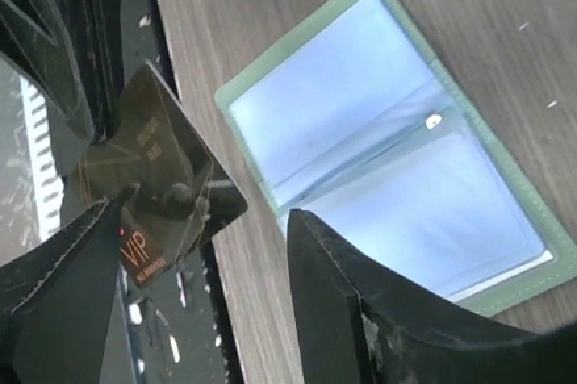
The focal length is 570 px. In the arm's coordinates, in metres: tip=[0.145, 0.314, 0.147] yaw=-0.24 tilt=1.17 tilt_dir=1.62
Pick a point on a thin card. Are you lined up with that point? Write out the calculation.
Thin card: pixel (158, 162)
Spot straight below the gripper: (225, 219)
Offset right in the picture ≈ -0.024 m
Offset up in the picture ≈ 0.020 m
Picture right, in the arm's axes = (cos(yaw), sin(yaw)) = (cos(-0.24), sin(-0.24)) = (0.971, -0.238)
Picture up, in the arm's axes = (-sin(yaw), cos(yaw)) = (0.238, 0.971)
Move = offset right × picture right + offset up × picture up = -0.024 × (0.971, -0.238) + 0.020 × (0.238, 0.971) = (-0.019, 0.025) m
Goal = tip + move = (0.145, 0.314) + (-0.019, 0.025) = (0.126, 0.339) m
Distance to move = √((-0.019)² + 0.025²) = 0.031 m
Lined up (within 0.02 m)? 0.031 ≥ 0.02, so no
